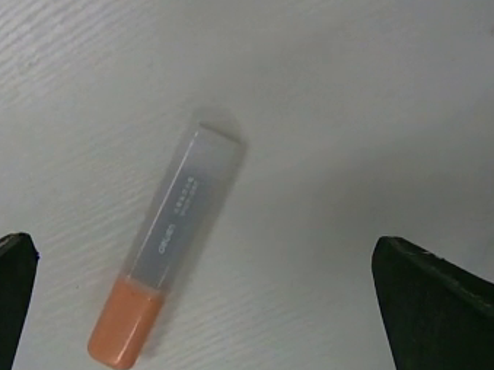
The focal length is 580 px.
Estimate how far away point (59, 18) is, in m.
0.246
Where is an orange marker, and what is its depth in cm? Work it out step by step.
Pixel: (200, 171)
Edge pixels: (100, 362), (221, 134)
Size in pixels = √((221 − 100)² + (362 − 134)²) = 258 px
True size ≈ 11.6 cm
Depth = focal length × true size ÷ size in pixels = 580 × 11.6 ÷ 258 = 26.1 cm
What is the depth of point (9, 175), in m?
0.264
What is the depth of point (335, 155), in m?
0.240
